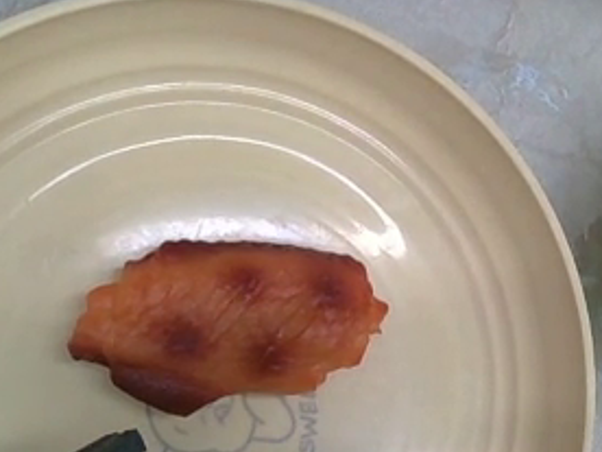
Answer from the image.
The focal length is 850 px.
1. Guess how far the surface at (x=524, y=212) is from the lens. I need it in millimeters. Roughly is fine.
232 mm
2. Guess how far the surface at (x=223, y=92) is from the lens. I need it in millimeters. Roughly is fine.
233 mm
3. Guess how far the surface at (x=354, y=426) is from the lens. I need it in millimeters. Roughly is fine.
235 mm
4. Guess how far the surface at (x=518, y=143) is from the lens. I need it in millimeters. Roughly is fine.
260 mm
